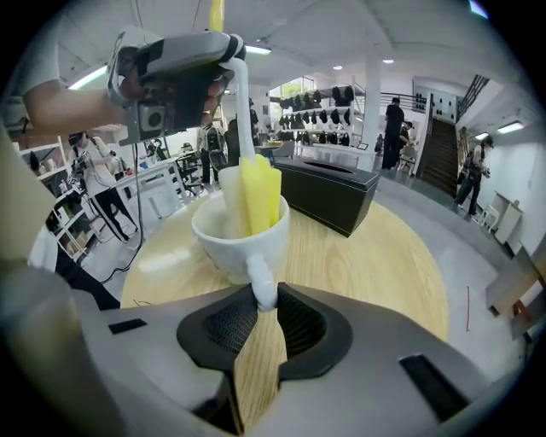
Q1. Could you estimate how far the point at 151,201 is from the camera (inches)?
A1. It's roughly 62.1 inches from the lens.

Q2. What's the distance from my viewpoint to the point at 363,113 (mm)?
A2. Approximately 1710 millimetres.

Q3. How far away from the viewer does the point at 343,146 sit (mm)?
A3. Around 1904 millimetres.

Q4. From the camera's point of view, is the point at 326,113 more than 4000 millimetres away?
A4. no

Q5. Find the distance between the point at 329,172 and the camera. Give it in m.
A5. It's about 0.203 metres away.

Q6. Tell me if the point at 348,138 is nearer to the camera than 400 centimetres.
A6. yes

